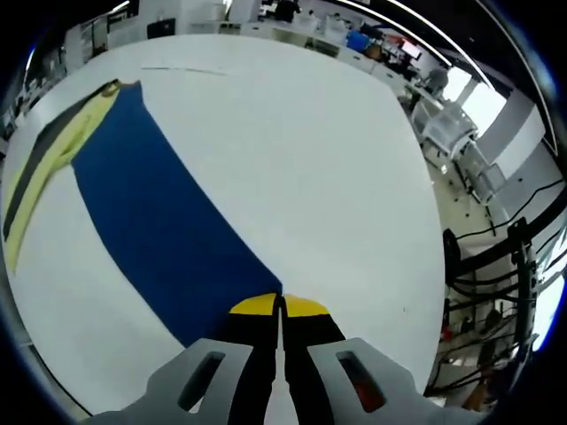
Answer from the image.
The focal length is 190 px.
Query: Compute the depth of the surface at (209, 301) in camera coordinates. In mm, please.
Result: 115 mm.
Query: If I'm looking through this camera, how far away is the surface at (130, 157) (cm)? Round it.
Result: 16 cm.
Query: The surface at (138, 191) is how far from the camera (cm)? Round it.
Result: 14 cm.
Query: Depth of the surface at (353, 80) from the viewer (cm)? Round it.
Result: 46 cm.
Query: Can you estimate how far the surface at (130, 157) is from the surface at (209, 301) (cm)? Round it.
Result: 18 cm.
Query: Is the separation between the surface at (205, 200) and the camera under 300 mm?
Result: Yep.
